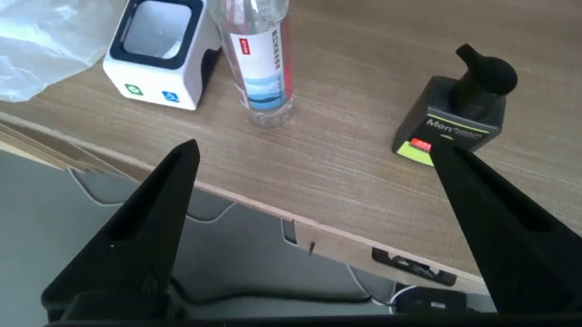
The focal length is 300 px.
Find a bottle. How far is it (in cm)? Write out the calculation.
Pixel: (457, 112)
Edges: (424, 90), (495, 136)
Size in pixels = √((495 − 424)² + (136 − 90)²) = 85 px
Actual size ≈ 7.0 cm
Depth = focal length × actual size ÷ size in pixels = 300 × 7.0 ÷ 85 = 24.7 cm
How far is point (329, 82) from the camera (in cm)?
37.2
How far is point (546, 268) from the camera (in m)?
0.07
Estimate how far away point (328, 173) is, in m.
0.33
